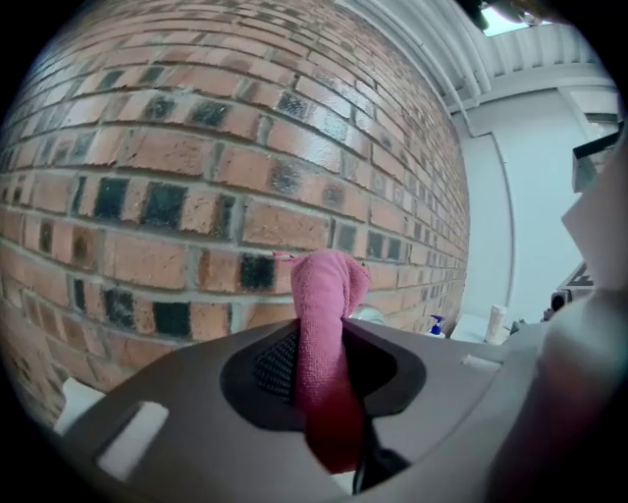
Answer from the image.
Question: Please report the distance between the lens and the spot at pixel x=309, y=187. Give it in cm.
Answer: That's 19.3 cm.

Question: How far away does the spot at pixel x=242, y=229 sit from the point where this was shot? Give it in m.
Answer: It's 0.157 m away.

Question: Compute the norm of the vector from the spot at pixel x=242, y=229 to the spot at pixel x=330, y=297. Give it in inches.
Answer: Straight line: 4.8 in.

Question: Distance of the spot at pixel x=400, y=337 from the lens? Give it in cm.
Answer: About 7.0 cm.

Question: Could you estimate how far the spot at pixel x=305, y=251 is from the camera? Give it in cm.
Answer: Maybe 19.7 cm.

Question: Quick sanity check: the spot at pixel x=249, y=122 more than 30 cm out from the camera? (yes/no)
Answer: No.

